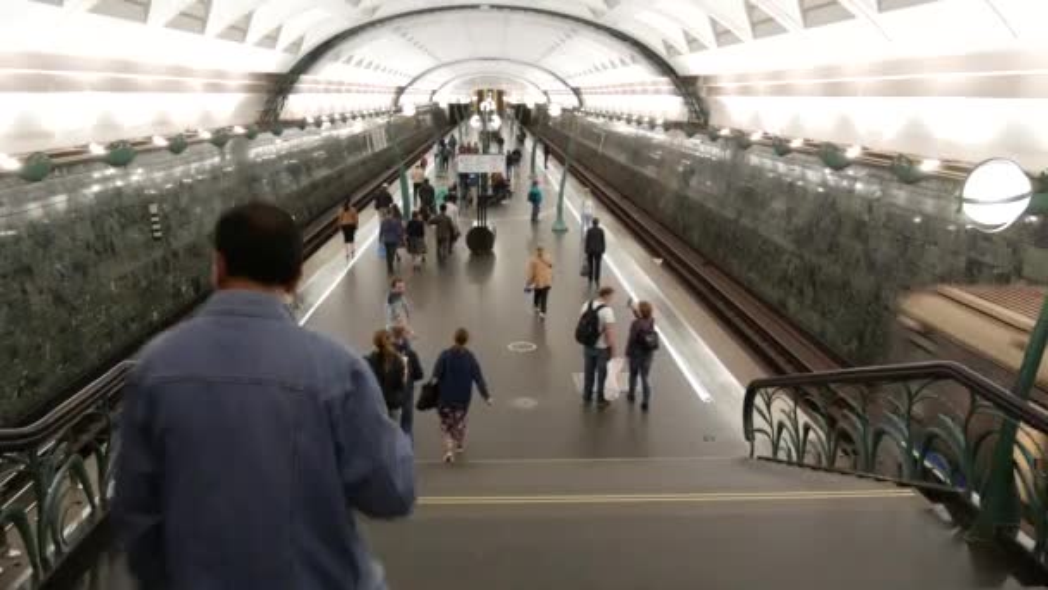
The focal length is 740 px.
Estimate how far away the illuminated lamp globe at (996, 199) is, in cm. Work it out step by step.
Edges: (996, 157), (996, 232)
Physical span ~ 29.9 cm
Span in the image = 232 - 157 = 75 px
Depth = focal length * physical span / span in the image = 740 * 29.9 / 75 = 295.0 cm
